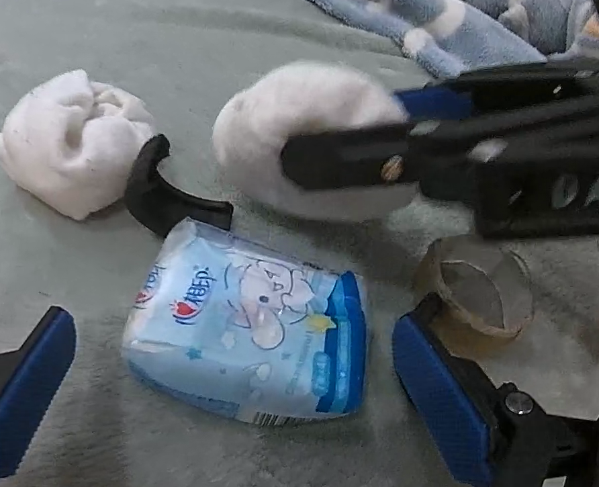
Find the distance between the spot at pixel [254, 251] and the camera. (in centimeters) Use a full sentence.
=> The camera sees the spot at pixel [254, 251] at a depth of 13.9 cm.
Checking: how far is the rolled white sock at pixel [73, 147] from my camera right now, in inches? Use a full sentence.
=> The rolled white sock at pixel [73, 147] is at a depth of 4.9 in.
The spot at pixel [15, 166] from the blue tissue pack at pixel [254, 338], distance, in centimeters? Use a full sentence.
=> Measured in 3D, the distance from the spot at pixel [15, 166] to the blue tissue pack at pixel [254, 338] is 11.2 cm.
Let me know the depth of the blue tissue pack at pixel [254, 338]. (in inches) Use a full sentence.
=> The camera sees the blue tissue pack at pixel [254, 338] at a depth of 4.6 in.
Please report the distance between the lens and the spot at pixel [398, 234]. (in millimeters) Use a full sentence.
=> The z-distance from the camera to the spot at pixel [398, 234] is 179 mm.
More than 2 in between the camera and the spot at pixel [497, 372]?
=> Yep.
